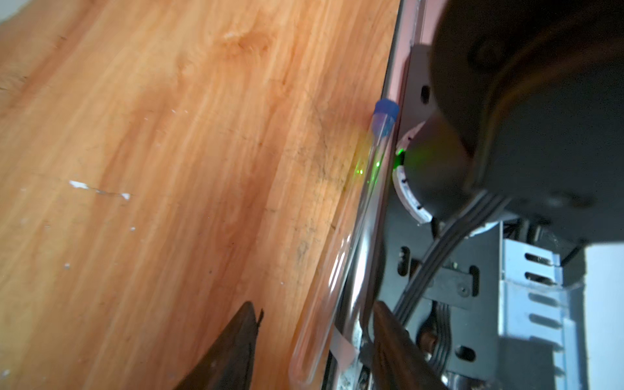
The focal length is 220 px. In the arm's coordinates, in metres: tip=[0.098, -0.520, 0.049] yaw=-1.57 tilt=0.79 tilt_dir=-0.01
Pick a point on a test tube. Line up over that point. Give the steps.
Test tube: pixel (334, 263)
Going straight down, the gripper lands at: (315, 301)
Offset right in the image ≈ 0.012 m
Offset up in the image ≈ 0.019 m
Image right, in the arm's axes = (cos(yaw), sin(yaw)) = (cos(-1.57), sin(-1.57)) = (0.001, -1.000)
Image up, in the arm's axes = (-sin(yaw), cos(yaw)) = (1.000, 0.001)
Move = offset right * image right + offset up * image up = 0.012 * (0.001, -1.000) + 0.019 * (1.000, 0.001) = (0.019, -0.012) m
Target = tip + move = (0.098, -0.520) + (0.019, -0.012) = (0.117, -0.532) m
Distance to move = sqrt(0.019^2 + (-0.012)^2) = 0.022 m
Lined up before moving (within 0.02 m)? 0.022 >= 0.02, so no
